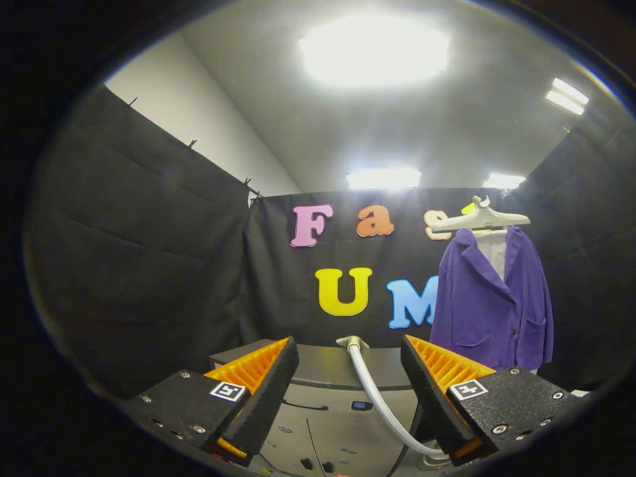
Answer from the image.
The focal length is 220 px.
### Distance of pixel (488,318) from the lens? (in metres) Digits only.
0.44

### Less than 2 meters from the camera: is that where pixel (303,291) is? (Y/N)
Y

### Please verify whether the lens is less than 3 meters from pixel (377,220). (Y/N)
Y

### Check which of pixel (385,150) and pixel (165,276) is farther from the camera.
pixel (385,150)

